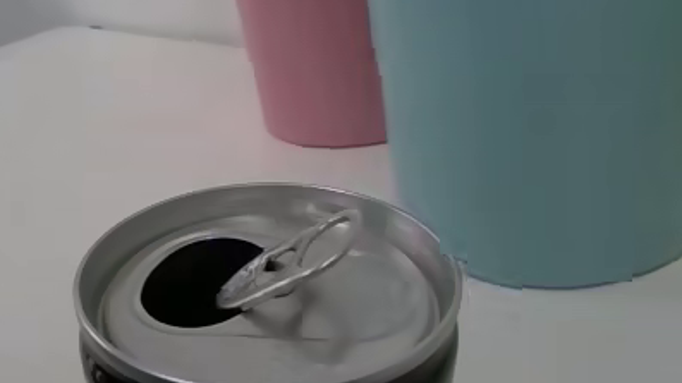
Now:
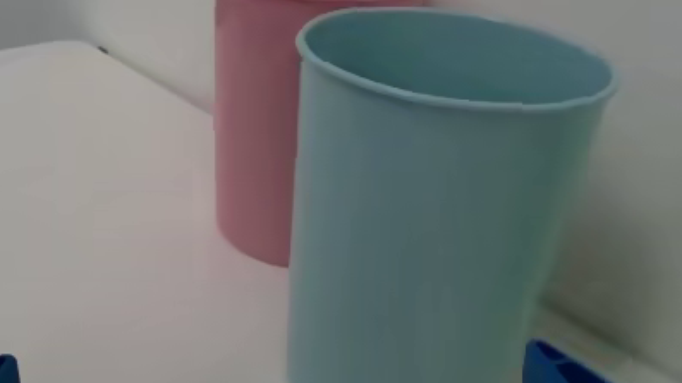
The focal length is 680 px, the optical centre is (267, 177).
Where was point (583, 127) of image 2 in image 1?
out of view
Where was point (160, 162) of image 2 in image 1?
[186, 98]
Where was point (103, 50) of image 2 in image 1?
[96, 27]
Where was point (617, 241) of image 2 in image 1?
out of view
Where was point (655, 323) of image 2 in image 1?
out of view
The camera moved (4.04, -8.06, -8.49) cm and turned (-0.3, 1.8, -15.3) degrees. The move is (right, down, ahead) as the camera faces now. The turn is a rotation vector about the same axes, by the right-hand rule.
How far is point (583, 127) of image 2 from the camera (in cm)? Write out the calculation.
In image 1: out of view, so can't triangulate
Estimated depth ≈ 30.0 cm
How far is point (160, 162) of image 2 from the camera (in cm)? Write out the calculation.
In image 1: (186, 98)
Lens distortion: small
Corrected for the turn = (186, 98) rotated by (0.3, -1.8, 15.3) degrees = (189, 73)
Disparity in y = 73 - 162 = -89 px
Pixels from centre = 73 - 177 = -104 px
Depth = (focal length · move down - pixels from centre · move ahead) / disparity = (680 · (-8.06) - (-104) · (-8.49)) / (-89) = (-5480.8 - 882.96) / (-89) = -6363.76 / (-89) = 71.5 cm
